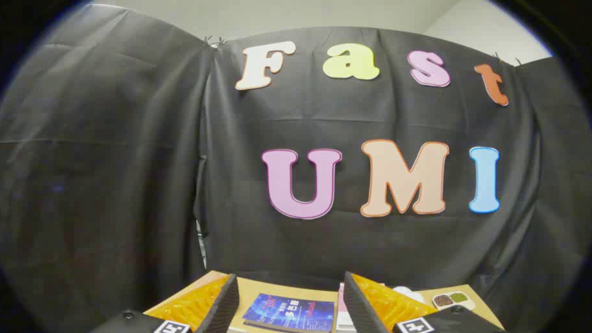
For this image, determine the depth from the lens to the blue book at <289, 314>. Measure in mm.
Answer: 472 millimetres
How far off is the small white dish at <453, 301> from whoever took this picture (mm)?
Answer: 434 millimetres
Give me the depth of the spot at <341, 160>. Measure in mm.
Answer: 823 millimetres
